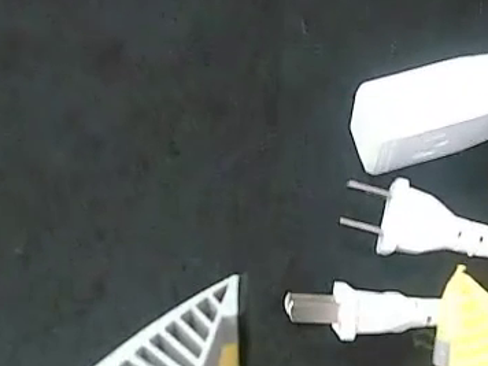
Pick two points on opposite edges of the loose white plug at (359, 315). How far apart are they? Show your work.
True size: about 1.5 cm
Edge pixels: (355, 338), (364, 289)
Size in pixels = sqrt((364 - 355)^2 + (338 - 289)^2) = 50 px
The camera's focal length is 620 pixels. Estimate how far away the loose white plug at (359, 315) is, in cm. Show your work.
Distance from the camera = focal length * true size / size in pixels = 620 * 1.5 / 50 = 18.6 cm
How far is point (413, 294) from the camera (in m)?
0.200
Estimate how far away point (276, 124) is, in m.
0.221
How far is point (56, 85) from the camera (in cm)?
22.8
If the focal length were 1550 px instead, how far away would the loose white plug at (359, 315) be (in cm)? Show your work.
Distance from the camera = focal length * true size / size in pixels = 1550 * 1.5 / 50 = 46.5 cm
